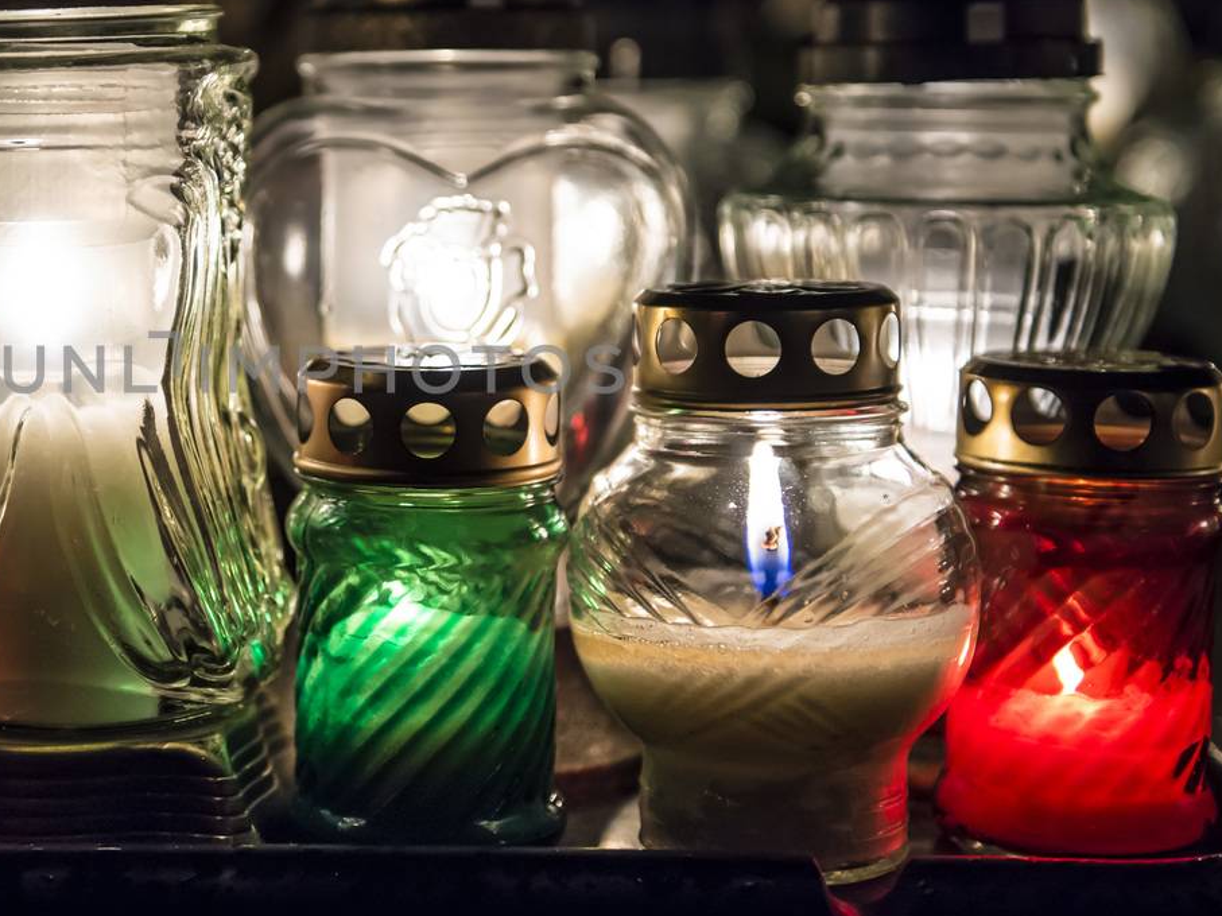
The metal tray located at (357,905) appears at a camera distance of 70.8 cm.
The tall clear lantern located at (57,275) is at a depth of 74.9 cm.
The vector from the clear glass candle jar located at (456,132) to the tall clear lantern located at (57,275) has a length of 14.8 cm.
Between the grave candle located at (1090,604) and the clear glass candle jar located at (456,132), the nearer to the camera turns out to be the grave candle.
